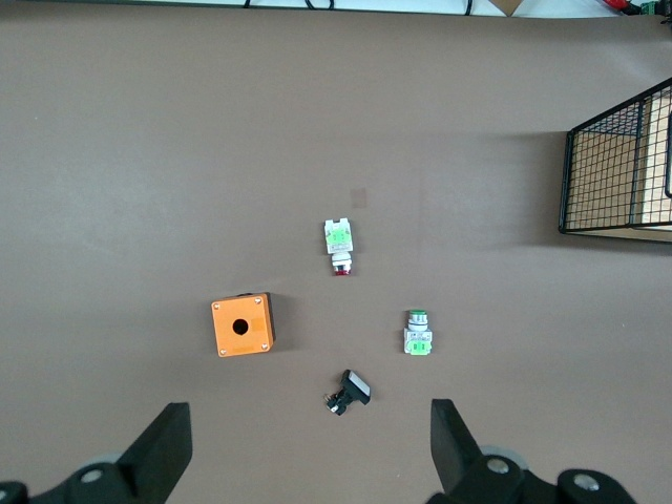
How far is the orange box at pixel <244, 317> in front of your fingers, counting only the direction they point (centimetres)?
Around 38.8cm to go.

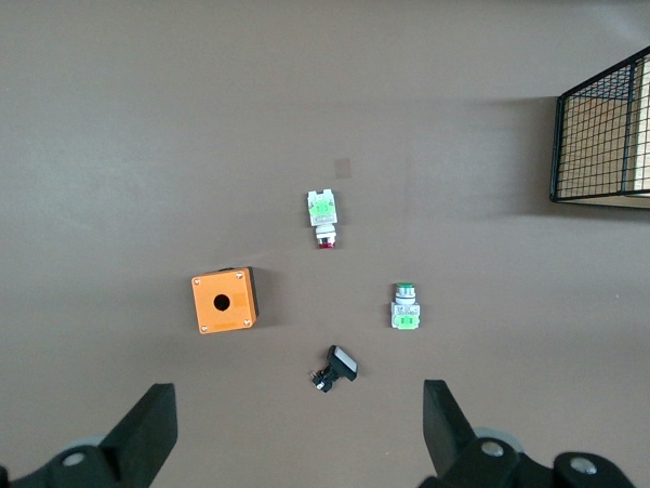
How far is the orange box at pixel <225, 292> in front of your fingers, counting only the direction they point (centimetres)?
Around 38.8cm to go.

